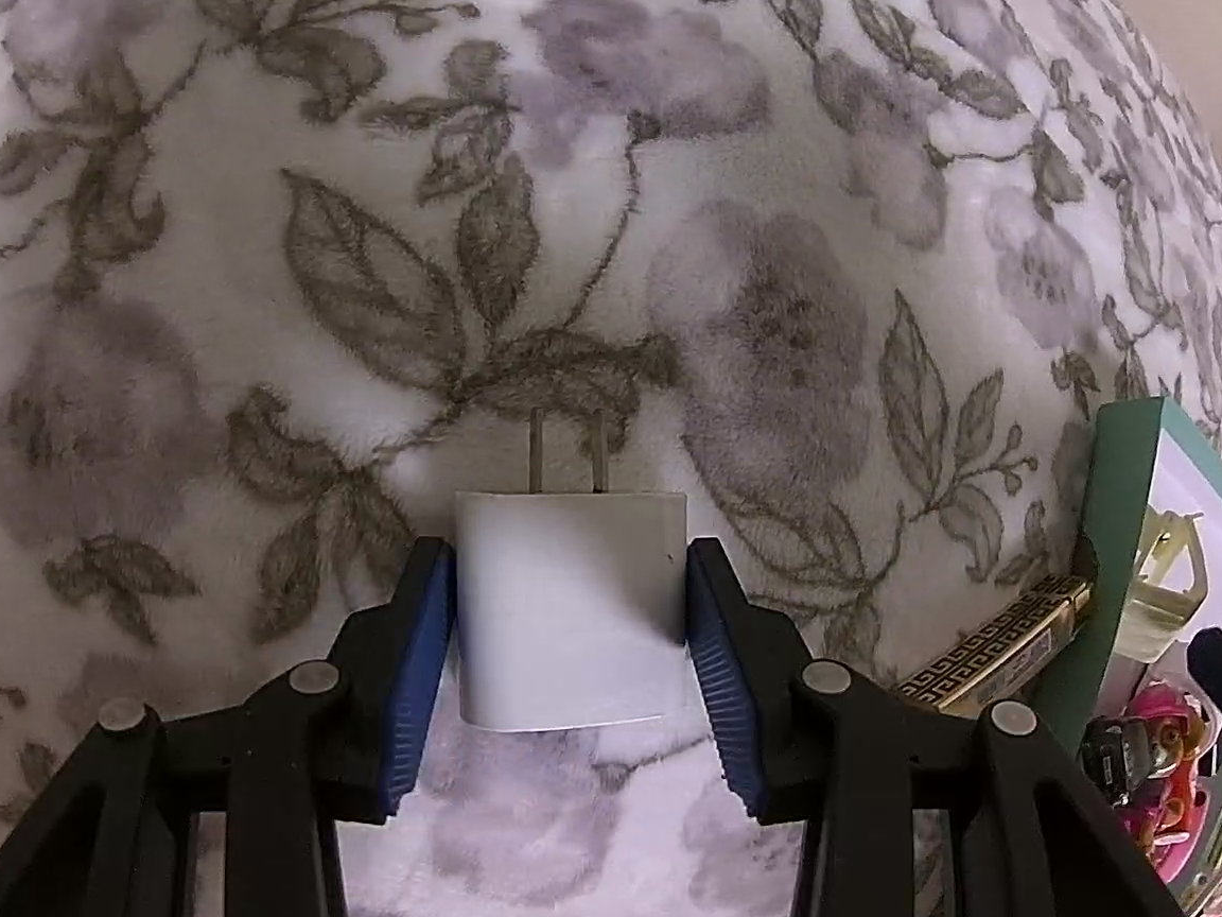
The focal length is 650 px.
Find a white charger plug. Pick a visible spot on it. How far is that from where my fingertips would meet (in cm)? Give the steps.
Where the fingertips would meet: at (560, 561), depth ~ 13.1 cm
White charger plug: at (573, 635), depth ~ 10.5 cm
Ahead = object depth - fingertip depth = 10.5 - 13.1 = -2.6 cm
Right of the fingertips ~ 0.2 cm
Down from the fingertips ~ 0.6 cm
Total distance = sqrt(ahead**2 + right**2 + down**2) = sqrt((-2.6)**2 + 0.2**2 + 0.6**2) = 2.7 cm
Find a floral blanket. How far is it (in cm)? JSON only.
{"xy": [237, 88], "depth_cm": 12.6}
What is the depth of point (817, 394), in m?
0.152
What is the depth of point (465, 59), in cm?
14.0
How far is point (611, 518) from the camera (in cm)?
11.0
